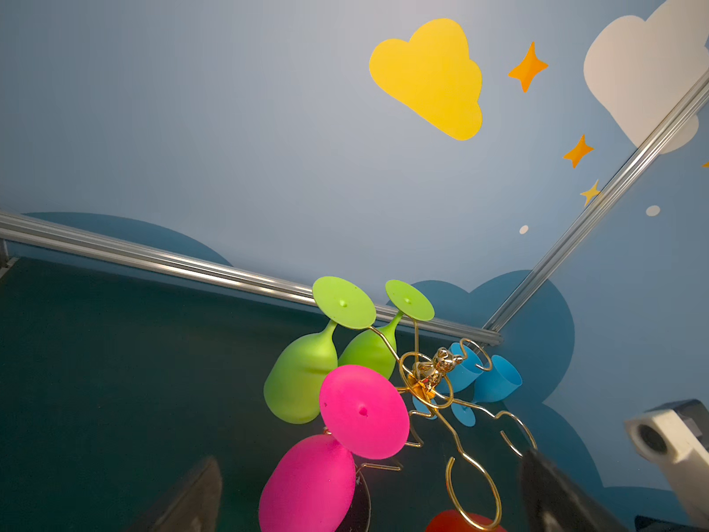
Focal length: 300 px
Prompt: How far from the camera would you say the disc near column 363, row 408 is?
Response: 0.231 m

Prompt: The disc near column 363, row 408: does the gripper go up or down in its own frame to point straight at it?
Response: down

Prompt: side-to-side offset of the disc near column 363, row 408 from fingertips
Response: left by 0.001 m

